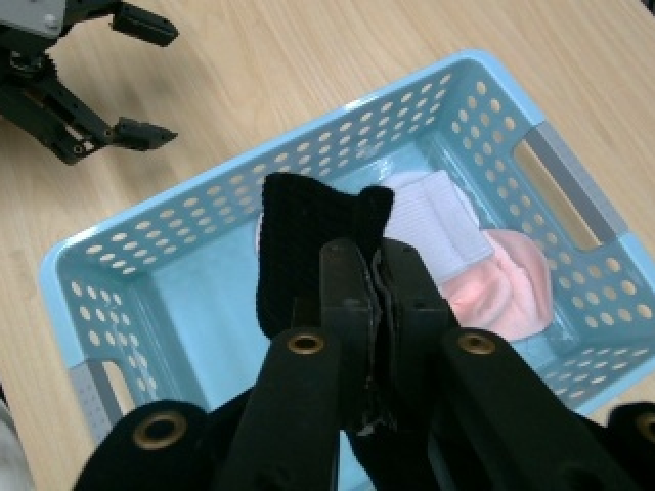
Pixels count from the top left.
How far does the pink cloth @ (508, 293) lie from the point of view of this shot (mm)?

296 mm.

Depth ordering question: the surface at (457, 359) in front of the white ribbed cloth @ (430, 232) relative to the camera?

Yes.

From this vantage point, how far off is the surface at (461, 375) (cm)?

6.4 cm.

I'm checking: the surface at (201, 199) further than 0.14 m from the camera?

Yes.

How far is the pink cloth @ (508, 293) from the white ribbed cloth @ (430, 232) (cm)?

6.6 cm.

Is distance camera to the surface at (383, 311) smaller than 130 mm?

Yes.

